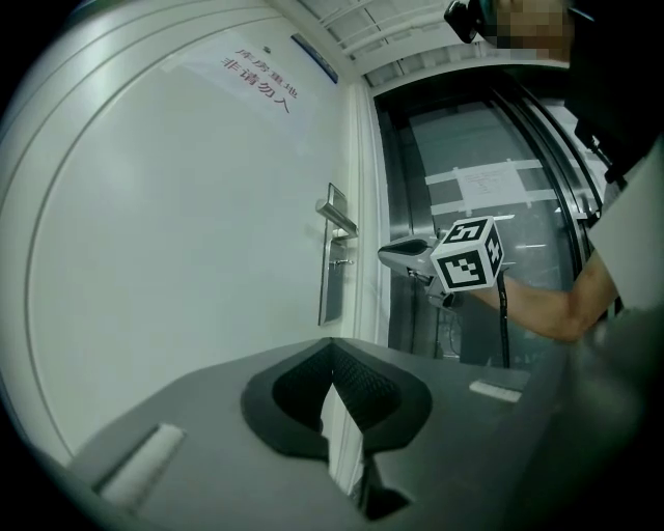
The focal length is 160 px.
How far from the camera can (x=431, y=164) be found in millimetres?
672

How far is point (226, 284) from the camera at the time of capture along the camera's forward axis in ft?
0.57

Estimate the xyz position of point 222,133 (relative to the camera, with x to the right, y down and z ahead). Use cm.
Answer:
(-15.7, -18.7, 15.7)

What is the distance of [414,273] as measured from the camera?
22.9 centimetres

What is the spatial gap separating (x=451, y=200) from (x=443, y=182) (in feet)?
0.38

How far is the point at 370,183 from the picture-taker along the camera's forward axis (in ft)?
1.51

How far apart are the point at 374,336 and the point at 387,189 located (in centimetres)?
63.8

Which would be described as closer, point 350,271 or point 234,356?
point 234,356

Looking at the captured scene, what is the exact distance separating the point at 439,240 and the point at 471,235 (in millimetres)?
64

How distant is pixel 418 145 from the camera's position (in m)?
0.72

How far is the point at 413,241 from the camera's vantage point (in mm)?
263

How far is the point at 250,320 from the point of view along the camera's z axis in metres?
0.20

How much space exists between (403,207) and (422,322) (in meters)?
0.51

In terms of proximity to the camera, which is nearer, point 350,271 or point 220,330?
point 220,330

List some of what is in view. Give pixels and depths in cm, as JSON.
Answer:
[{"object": "key", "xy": [337, 261], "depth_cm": 35.1}]

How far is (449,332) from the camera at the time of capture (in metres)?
0.53

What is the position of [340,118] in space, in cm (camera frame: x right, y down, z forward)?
(3.2, -50.6, 42.9)
